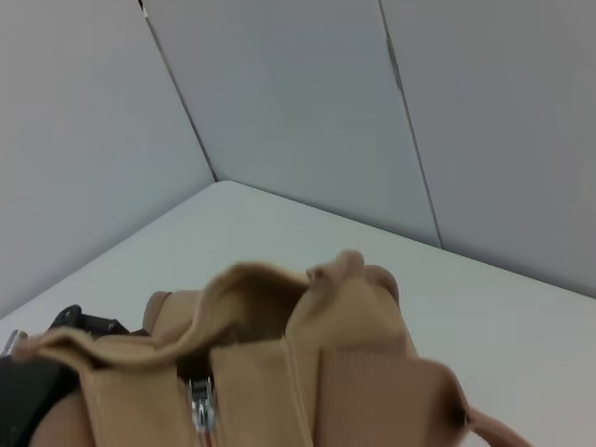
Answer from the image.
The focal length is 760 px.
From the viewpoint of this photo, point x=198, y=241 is 91.9 centimeters away.
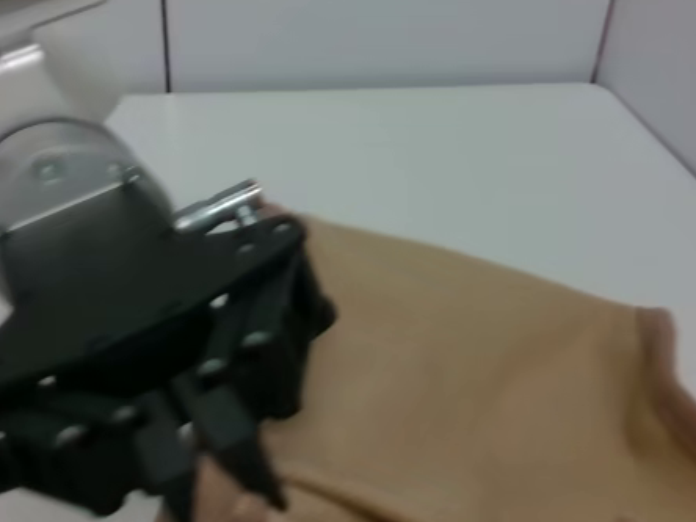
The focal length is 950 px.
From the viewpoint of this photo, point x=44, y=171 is 31.4 centimeters away.
